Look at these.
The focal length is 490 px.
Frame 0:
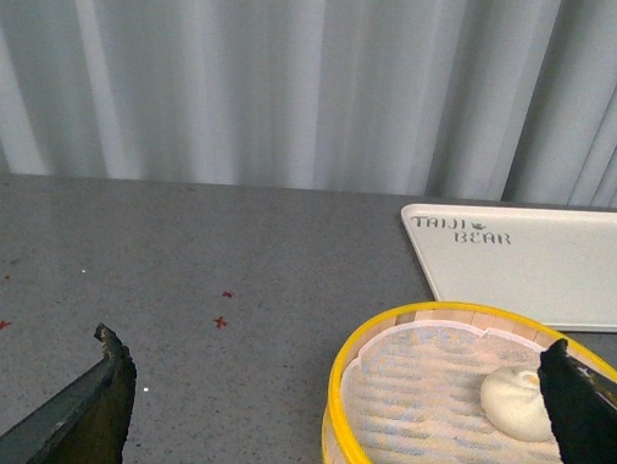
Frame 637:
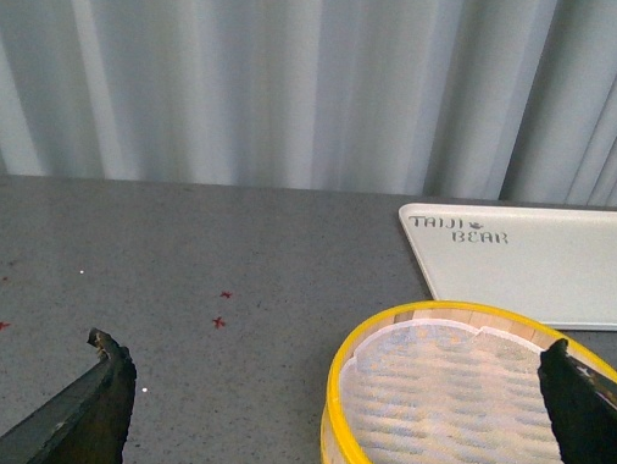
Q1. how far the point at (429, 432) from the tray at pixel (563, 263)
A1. around 37.7 cm

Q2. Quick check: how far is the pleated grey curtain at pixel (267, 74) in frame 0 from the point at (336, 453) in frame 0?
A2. around 55.1 cm

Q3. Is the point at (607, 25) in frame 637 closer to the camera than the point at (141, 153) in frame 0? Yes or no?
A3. yes

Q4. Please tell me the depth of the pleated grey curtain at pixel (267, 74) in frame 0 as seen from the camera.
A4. around 70.7 cm

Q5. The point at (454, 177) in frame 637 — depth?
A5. around 77.1 cm

